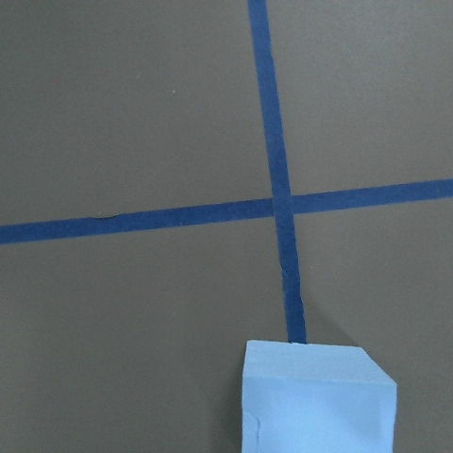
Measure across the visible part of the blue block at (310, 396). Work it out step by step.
Actual size ≈ 5.7 cm
Edge pixels: (243, 396), (395, 396)
Size in pixels = 395 - 243 = 152 px
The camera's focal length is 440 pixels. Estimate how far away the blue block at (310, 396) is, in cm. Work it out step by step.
Depth = focal length * actual size / size in pixels = 440 * 5.7 / 152 = 16.5 cm
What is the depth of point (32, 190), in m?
0.235
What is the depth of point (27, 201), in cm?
23.5
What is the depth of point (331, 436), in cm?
16.2
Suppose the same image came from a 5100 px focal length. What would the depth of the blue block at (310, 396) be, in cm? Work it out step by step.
Depth = focal length * actual size / size in pixels = 5100 * 5.7 / 152 = 191.2 cm
